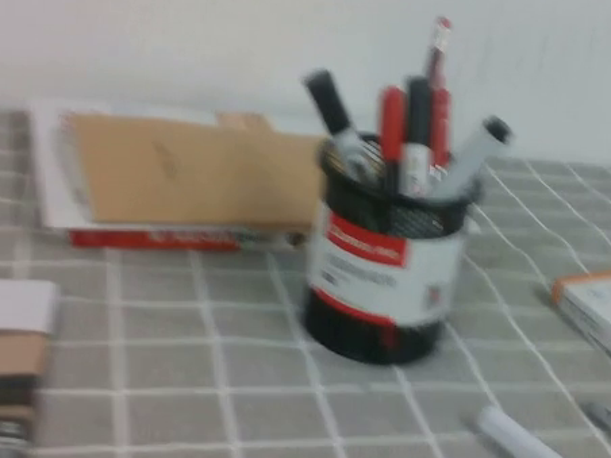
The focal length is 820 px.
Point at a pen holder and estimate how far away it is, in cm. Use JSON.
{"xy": [384, 251], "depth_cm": 41.5}
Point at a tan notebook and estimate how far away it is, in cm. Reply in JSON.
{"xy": [153, 170], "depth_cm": 54.0}
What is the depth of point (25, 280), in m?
0.450
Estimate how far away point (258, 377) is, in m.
0.415
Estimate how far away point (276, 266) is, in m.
0.517
